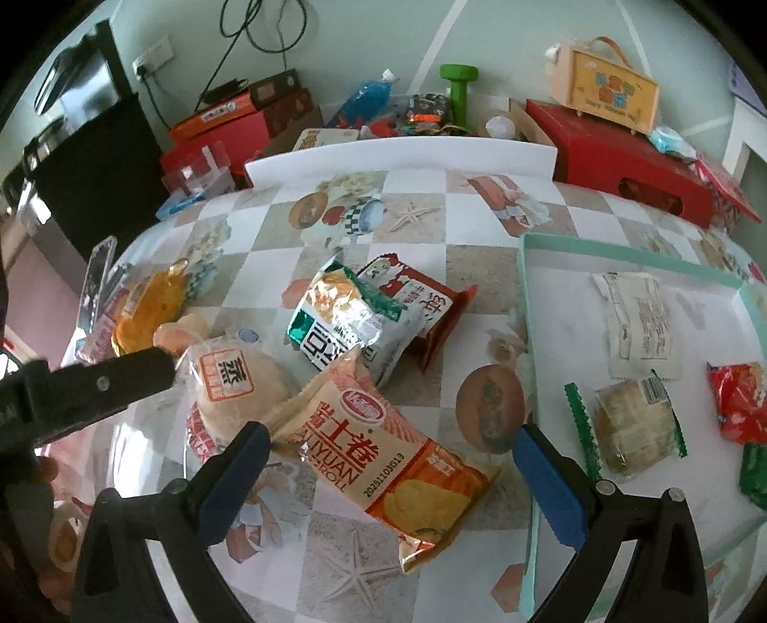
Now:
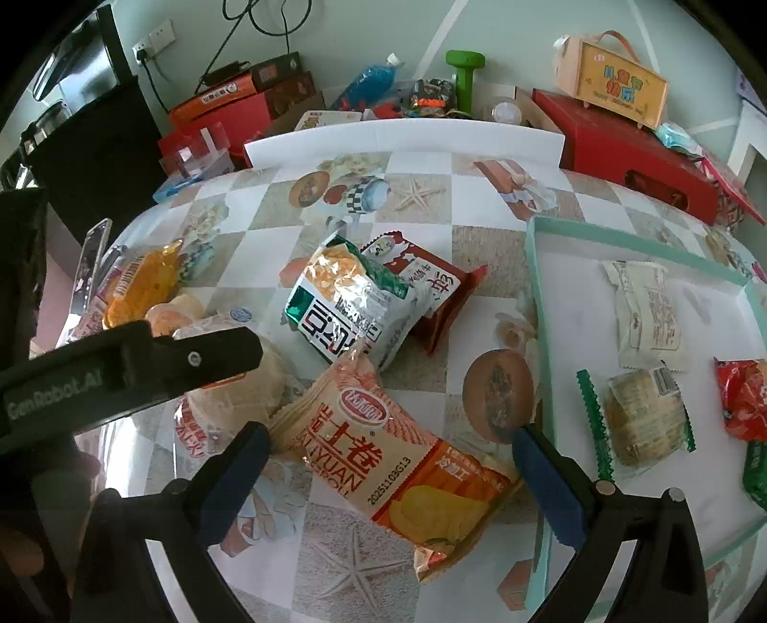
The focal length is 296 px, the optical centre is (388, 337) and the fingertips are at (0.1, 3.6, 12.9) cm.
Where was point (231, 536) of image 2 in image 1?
[239, 543]
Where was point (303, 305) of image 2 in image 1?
[304, 327]
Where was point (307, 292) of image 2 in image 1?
[307, 315]
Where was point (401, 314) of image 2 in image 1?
[395, 336]
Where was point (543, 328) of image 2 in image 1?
[533, 343]
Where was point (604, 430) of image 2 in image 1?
[592, 439]
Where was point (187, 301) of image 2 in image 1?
[193, 321]
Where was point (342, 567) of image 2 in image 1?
[345, 571]
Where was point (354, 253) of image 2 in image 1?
[351, 278]
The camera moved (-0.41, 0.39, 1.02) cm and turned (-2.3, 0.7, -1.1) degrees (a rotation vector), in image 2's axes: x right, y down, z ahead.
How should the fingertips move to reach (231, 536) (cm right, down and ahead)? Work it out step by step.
In image 1: (239, 543)
Lens distortion: too large to triangulate
Depth ≈ 11.8 cm
Right of the camera ≈ -8.7 cm
Down from the camera ≈ 11.0 cm
Offset = (right, down, depth) - fingertips = (-8.7, 11.0, 11.8) - (0.1, 3.6, 12.9) = (-8.8, 7.4, -1.1) cm
Between the fingers? no
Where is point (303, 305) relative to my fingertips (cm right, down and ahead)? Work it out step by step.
In image 1: (304, 327)
Lens distortion: small
With the camera's turn undone = (304, 327) rotated by (2.3, -0.7, 1.1) degrees = (300, 313)
Disparity in y = 313 - 305 = 8 px, too small to triangulate
Depth ≈ 15.2 cm
Right of the camera = (x - centre x) · depth / focal length = (303 - 388) · 15.2 / 296 = -4.4 cm
Down from the camera = (y - centre y) · depth / focal length = (305 - 337) · 15.2 / 296 = -1.6 cm
Offset = (right, down, depth) - fingertips = (-4.4, -1.6, 15.2) - (0.1, 3.6, 12.9) = (-4.5, -5.2, 2.3) cm
Between the fingers? no
